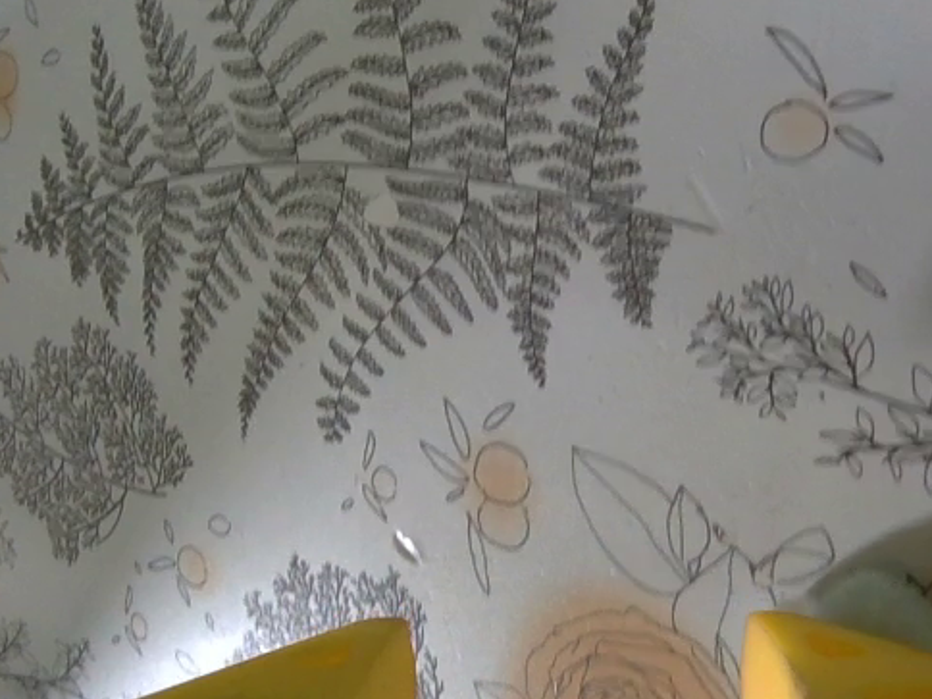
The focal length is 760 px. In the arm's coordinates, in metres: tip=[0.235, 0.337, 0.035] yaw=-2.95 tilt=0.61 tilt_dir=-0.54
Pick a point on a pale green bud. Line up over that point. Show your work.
Pale green bud: pixel (882, 603)
Going straight down, the gripper lands at: (644, 598)
Error right in the image ≈ 0.033 m
Error up in the image ≈ 0.004 m
Image right, in the arm's axes = (cos(yaw), sin(yaw)) = (cos(-2.95), sin(-2.95)) = (-0.982, -0.190)
Image up, in the arm's axes = (-sin(yaw), cos(yaw)) = (0.190, -0.982)
Move = error right * image right + error up * image up = 0.033 * (-0.982, -0.190) + 0.004 * (0.190, -0.982) = (-0.032, -0.010) m
Goal = tip + move = (0.235, 0.337) + (-0.032, -0.010) = (0.203, 0.327) m
Distance to move = sqrt((-0.032)^2 + (-0.010)^2) = 0.034 m
Lined up already (within 0.02 m)? 0.034 >= 0.02, so no
